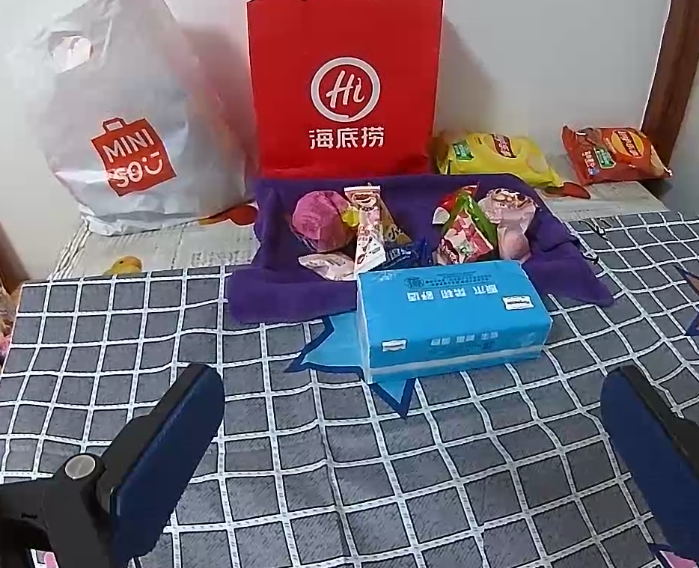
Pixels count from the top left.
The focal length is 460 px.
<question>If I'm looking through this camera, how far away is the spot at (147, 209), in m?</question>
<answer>Depth: 0.551 m.</answer>
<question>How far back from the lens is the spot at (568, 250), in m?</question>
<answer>Approximately 0.462 m.</answer>
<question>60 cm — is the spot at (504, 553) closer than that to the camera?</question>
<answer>yes</answer>
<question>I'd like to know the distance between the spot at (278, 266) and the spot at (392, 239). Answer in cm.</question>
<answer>Around 12.4 cm, point to point.</answer>
